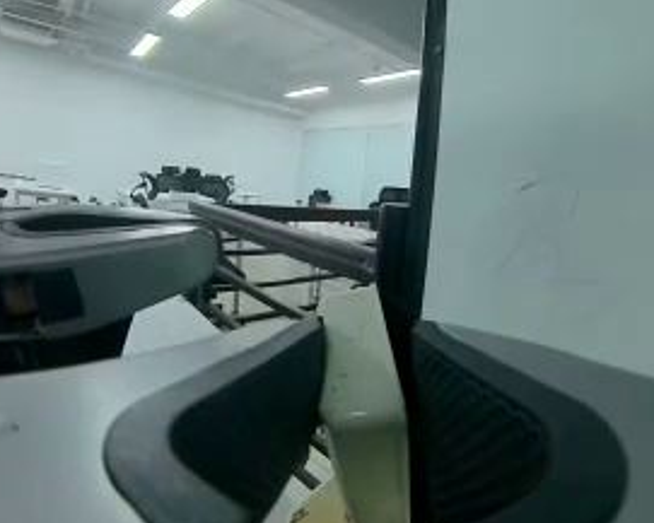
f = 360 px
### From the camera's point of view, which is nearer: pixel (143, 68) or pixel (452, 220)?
pixel (452, 220)

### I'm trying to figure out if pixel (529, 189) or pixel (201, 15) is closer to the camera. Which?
pixel (529, 189)

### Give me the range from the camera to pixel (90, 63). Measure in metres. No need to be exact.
4.3

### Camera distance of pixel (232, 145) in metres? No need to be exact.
5.2

